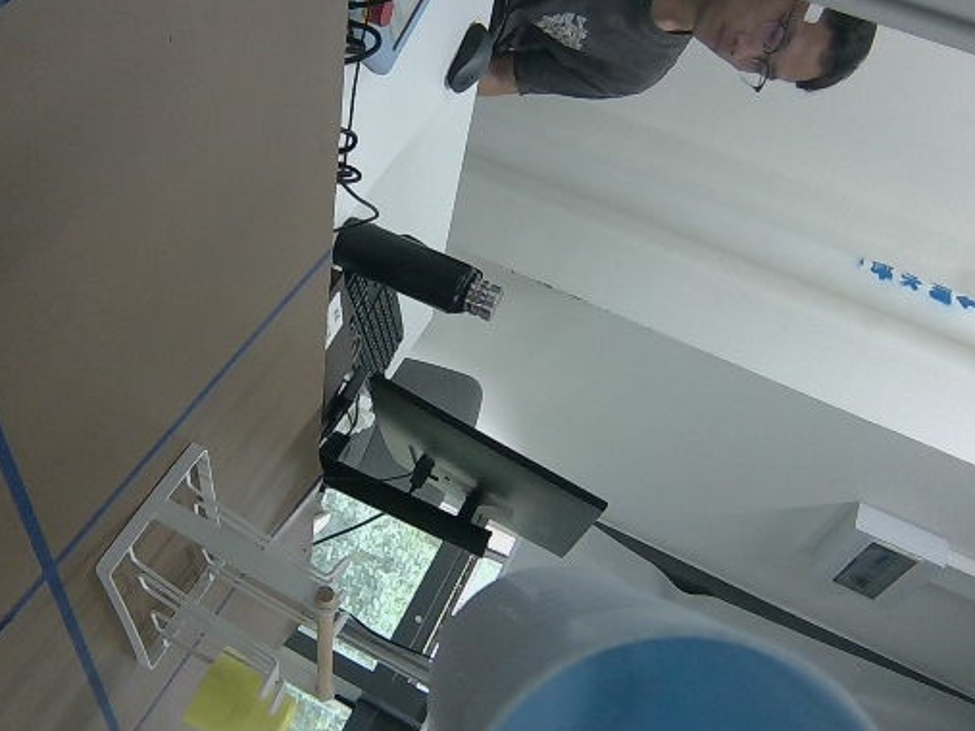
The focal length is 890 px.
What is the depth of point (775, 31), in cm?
137.6
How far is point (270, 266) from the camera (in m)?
0.756
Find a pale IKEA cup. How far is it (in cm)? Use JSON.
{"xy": [579, 685], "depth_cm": 23.3}
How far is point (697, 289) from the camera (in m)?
2.491
